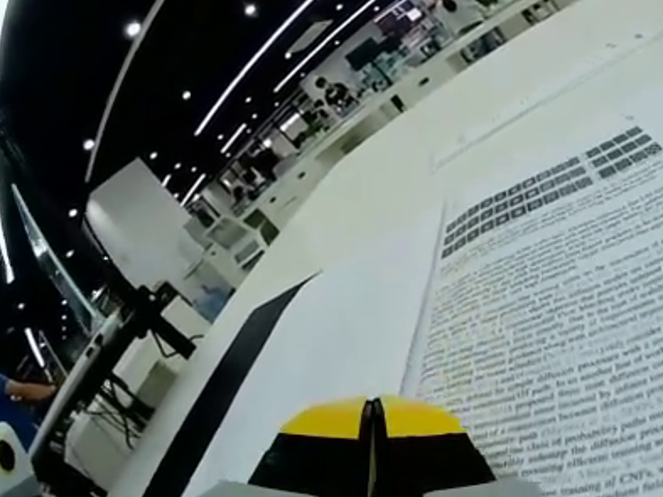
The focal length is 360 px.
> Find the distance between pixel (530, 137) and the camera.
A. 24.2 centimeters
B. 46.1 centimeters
A
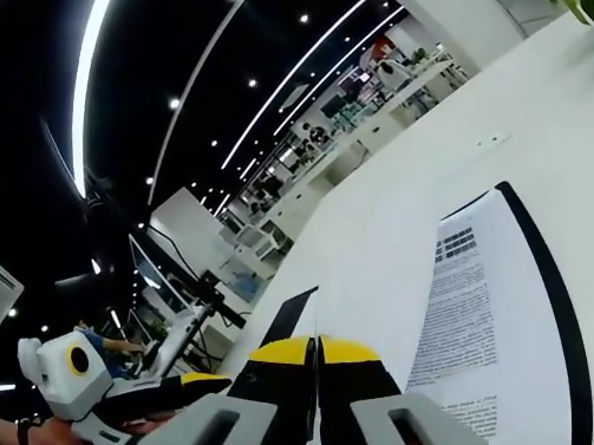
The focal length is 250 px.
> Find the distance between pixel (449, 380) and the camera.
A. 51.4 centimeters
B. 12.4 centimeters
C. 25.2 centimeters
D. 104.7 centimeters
B
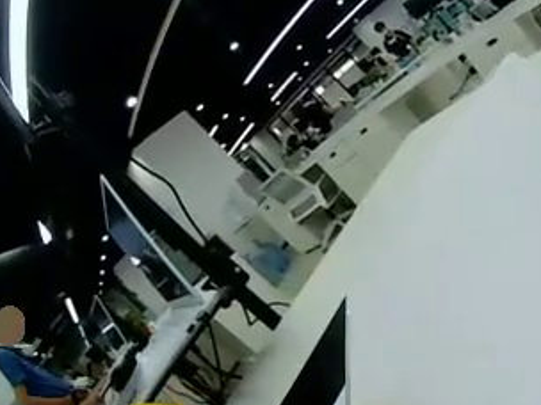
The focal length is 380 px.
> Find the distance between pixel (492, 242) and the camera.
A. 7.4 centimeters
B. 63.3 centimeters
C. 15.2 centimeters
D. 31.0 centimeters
D
